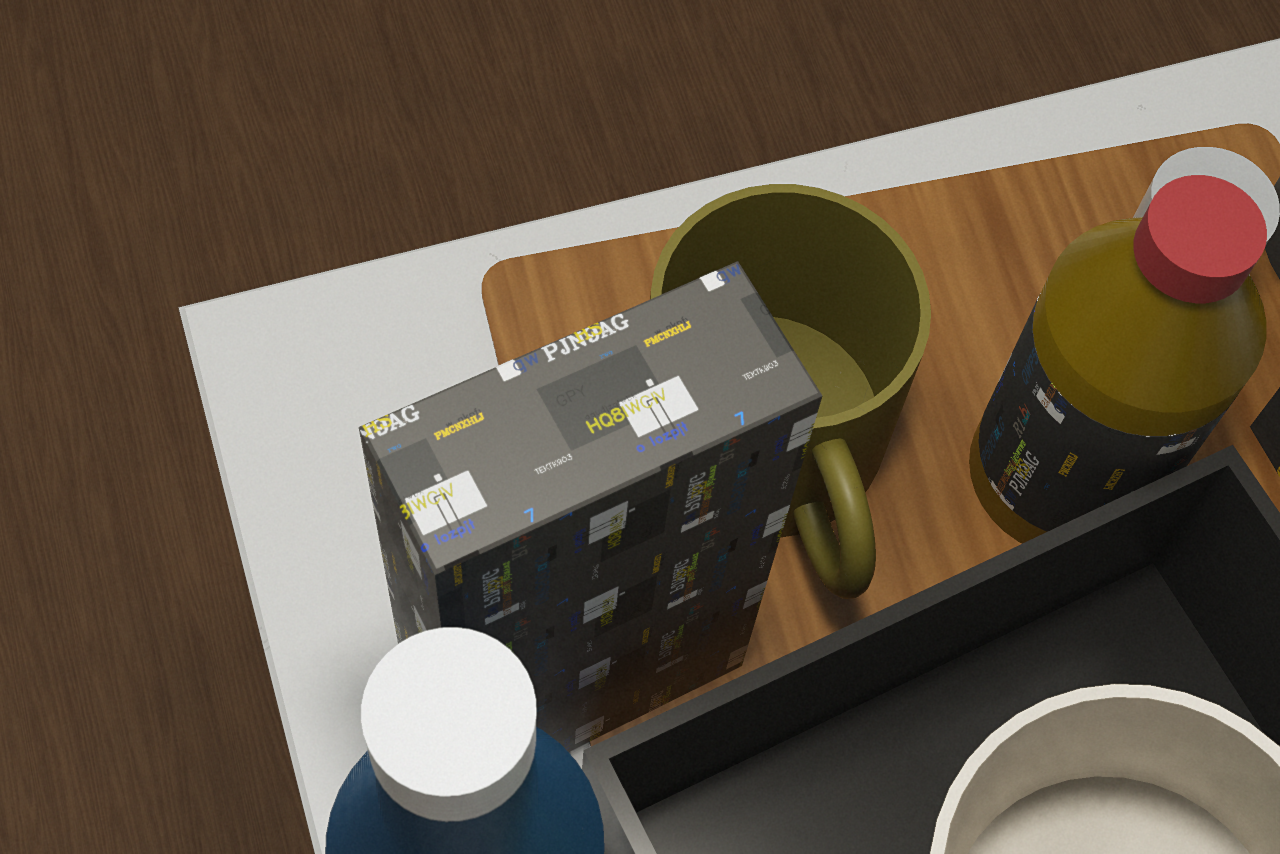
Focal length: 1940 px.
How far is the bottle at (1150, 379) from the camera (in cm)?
52.7
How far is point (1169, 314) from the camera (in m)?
0.49
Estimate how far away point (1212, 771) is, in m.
0.48
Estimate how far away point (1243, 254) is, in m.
0.48
